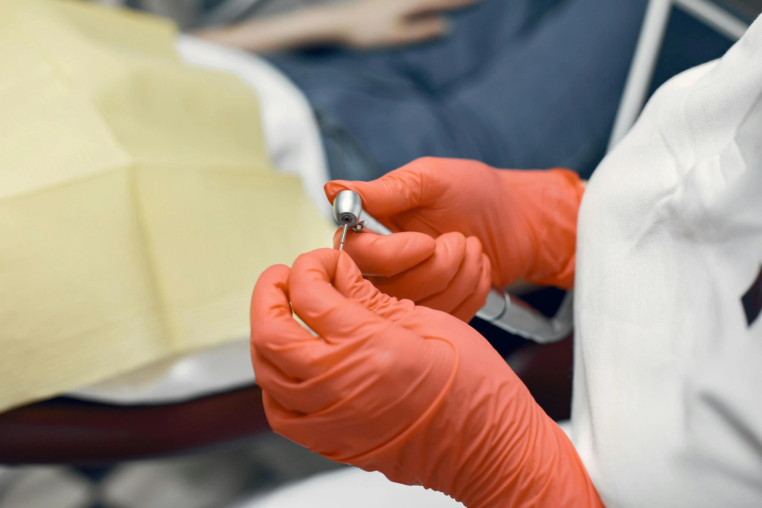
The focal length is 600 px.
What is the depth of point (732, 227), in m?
0.290
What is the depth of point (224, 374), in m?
0.473
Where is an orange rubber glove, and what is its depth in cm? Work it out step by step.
Position in the image: (476, 212)
Edge pixels: (330, 200), (575, 225)
Size in pixels = sqrt((575 - 330)^2 + (225 - 200)^2) = 246 px
Physical size: about 17.0 cm
Depth = focal length * physical size / size in pixels = 600 * 17.0 / 246 = 41.5 cm
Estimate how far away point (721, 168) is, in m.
0.298
